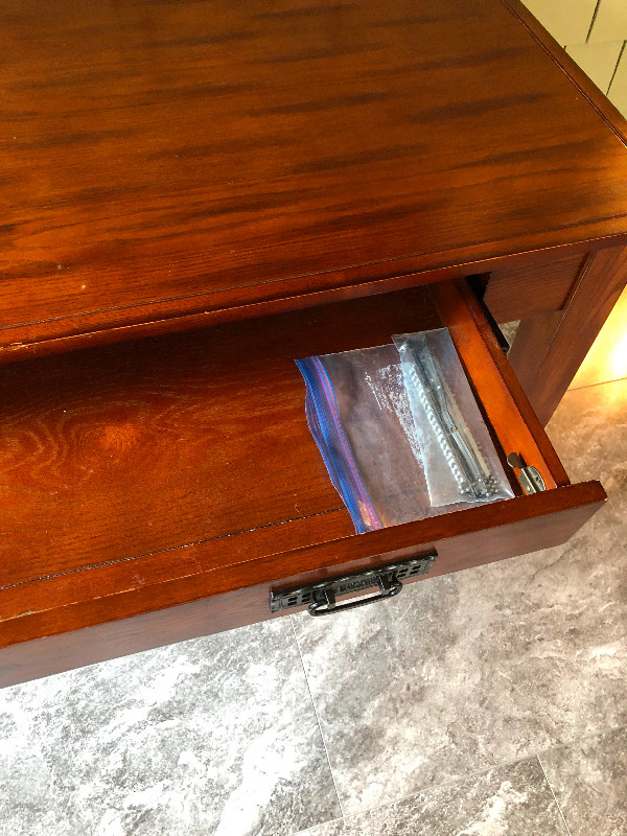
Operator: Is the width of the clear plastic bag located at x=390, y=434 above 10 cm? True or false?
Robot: true
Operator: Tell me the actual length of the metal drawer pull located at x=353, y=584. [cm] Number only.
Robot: 12.3
